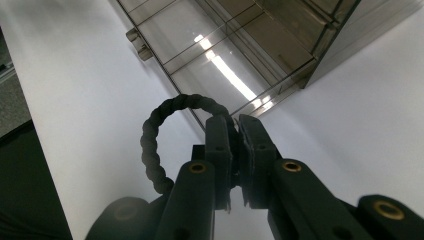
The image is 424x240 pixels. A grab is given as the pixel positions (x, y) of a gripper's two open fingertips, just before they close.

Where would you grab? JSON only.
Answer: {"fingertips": [[130, 61], [160, 42]]}

